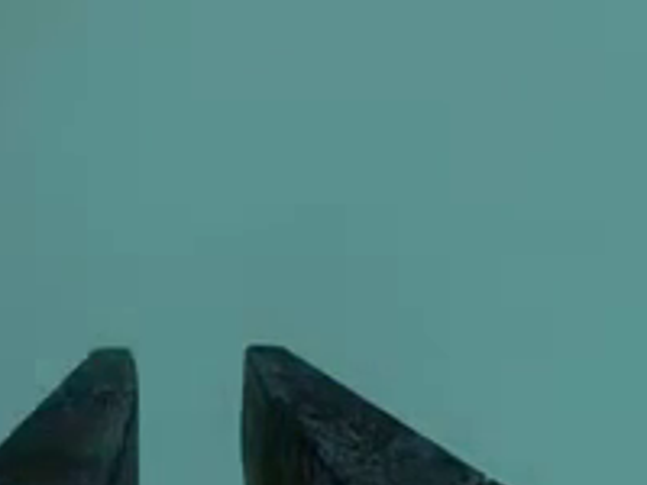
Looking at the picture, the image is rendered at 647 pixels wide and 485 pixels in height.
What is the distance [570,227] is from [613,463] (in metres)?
0.04

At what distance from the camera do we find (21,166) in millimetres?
148

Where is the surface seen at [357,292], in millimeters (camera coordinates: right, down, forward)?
(4, 7, 156)

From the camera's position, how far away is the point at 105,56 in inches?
5.86

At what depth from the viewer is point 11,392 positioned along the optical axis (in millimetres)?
149

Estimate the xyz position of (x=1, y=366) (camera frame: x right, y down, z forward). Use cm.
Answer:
(-4.7, 1.8, 14.9)

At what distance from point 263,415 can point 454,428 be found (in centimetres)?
7.0

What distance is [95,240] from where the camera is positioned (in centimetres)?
15.0

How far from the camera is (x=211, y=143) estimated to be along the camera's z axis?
0.498 feet

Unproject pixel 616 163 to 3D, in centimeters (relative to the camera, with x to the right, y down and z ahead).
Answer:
(4.0, -1.1, 16.1)

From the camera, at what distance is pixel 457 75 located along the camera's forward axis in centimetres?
15.7

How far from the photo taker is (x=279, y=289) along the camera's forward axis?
15.4 cm

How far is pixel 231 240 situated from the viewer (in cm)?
15.3

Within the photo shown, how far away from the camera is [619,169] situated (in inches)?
6.36
